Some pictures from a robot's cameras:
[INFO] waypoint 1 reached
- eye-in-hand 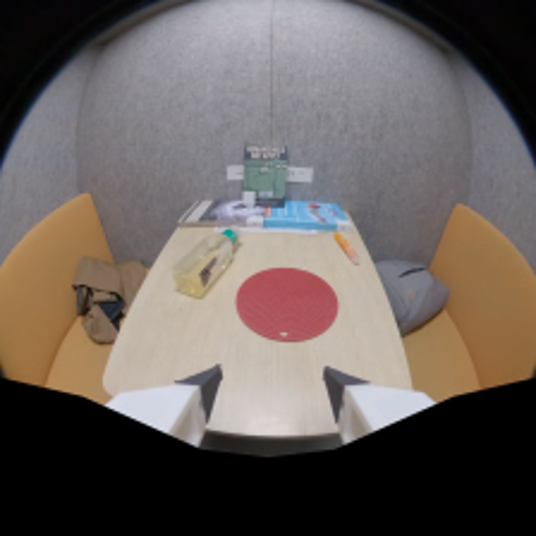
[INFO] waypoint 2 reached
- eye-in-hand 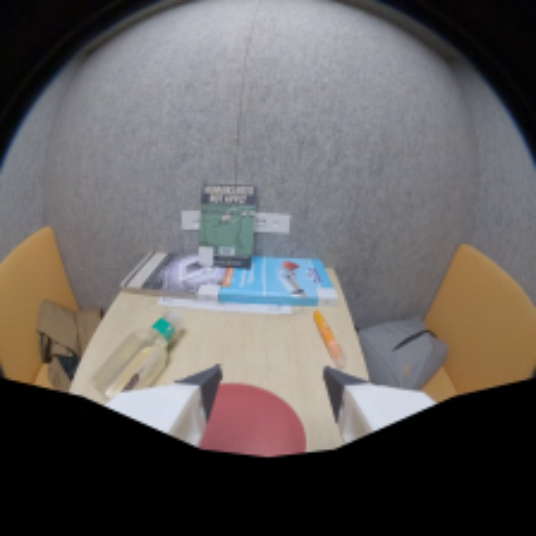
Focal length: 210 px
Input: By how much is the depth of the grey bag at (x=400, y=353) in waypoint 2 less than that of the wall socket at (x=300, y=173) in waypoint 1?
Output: 19.8 centimeters
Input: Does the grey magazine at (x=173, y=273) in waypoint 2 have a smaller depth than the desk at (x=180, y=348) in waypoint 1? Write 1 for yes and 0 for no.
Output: 0
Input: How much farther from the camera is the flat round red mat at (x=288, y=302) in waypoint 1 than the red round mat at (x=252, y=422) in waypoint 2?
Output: 13.5 centimeters
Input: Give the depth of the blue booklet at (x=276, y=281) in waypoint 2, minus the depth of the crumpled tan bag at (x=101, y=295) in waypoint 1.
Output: -11.6 centimeters
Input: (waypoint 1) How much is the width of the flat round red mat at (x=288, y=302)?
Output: 16.6 centimeters
